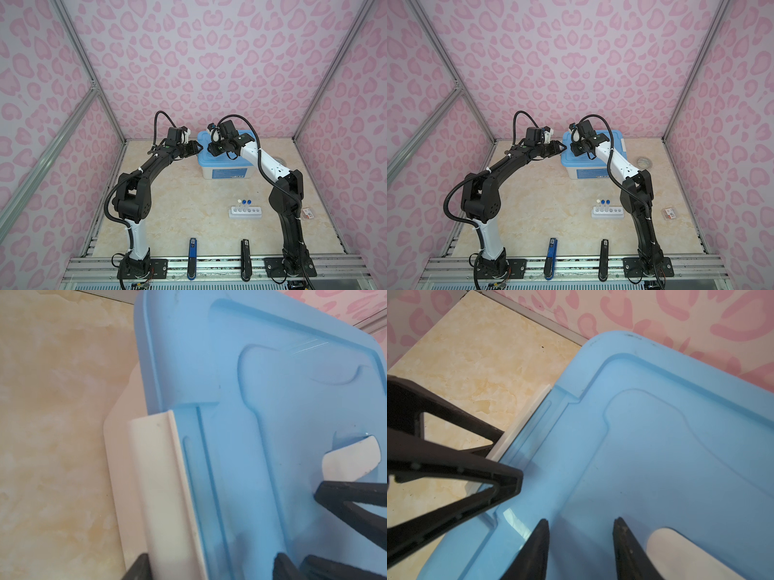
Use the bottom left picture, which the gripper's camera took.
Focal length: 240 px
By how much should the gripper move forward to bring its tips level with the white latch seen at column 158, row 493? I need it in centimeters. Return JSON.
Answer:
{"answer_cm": 0.6}
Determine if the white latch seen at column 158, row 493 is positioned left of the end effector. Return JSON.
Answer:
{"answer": true}
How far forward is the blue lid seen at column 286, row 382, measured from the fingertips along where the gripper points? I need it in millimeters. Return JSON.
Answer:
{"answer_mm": 84}
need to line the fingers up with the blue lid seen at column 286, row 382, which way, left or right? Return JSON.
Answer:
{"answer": "right"}
